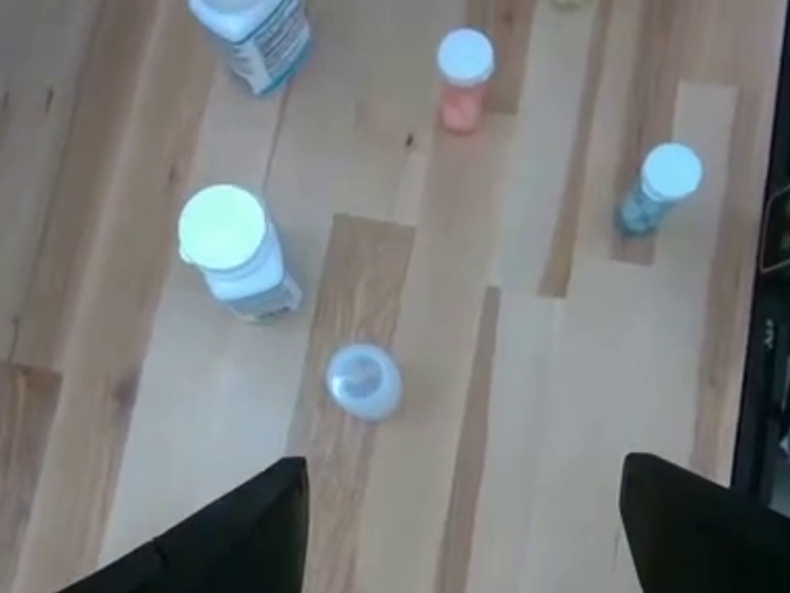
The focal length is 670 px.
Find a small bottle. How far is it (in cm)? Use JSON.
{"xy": [671, 170], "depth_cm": 30.9}
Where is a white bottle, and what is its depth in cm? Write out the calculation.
Pixel: (228, 240)
Edges: (199, 269), (277, 237)
Size in pixels = √((277 - 199)² + (269 - 237)²) = 84 px
Physical size ≈ 3.7 cm
Depth = focal length · physical size / size in pixels = 670 · 3.7 / 84 = 29.5 cm
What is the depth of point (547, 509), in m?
0.353
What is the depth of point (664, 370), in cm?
35.9
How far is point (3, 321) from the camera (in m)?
0.378
